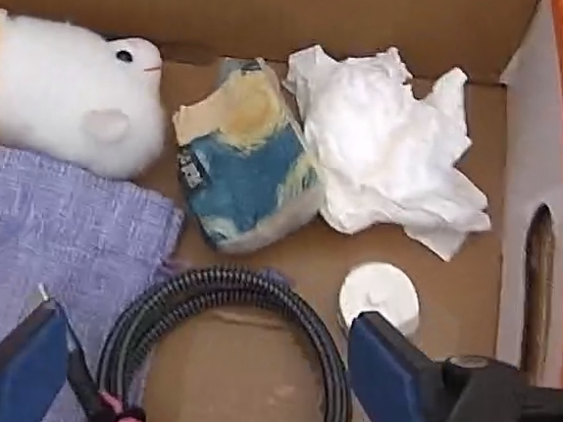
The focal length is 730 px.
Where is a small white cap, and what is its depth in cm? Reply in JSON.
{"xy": [379, 285], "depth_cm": 24.2}
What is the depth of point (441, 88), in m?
0.250
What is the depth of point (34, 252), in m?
0.252
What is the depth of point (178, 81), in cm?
30.7
